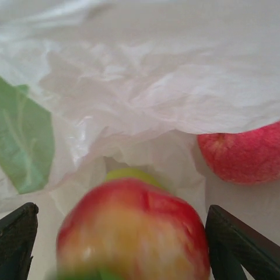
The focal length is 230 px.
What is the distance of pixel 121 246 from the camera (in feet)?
0.242

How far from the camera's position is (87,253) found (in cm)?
7.4

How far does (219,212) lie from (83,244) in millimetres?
49

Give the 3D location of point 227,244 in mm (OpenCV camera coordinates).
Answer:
(29, 35, 80)

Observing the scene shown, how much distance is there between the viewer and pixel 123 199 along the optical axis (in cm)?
8.3

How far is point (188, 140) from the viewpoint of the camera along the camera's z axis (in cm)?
19.2

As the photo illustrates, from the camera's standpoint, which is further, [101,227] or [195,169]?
[195,169]

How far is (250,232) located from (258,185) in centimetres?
9.9

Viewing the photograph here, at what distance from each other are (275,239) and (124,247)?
115 mm

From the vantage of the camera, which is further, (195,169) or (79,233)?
(195,169)

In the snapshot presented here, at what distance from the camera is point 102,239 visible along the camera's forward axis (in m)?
0.075

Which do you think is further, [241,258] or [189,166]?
[189,166]

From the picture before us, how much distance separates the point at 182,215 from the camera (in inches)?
3.30

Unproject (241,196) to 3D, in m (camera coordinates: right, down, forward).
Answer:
(0.069, 0.039, 0.164)

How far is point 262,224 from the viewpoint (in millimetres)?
151

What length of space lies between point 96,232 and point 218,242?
1.73 inches

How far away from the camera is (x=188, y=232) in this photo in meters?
0.081
